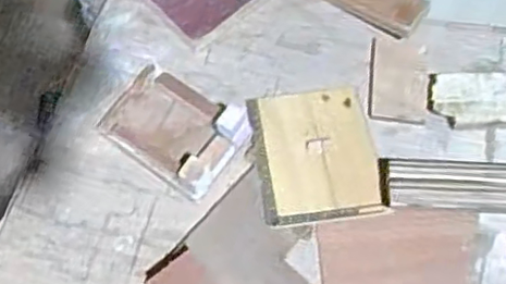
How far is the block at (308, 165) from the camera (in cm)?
58.3
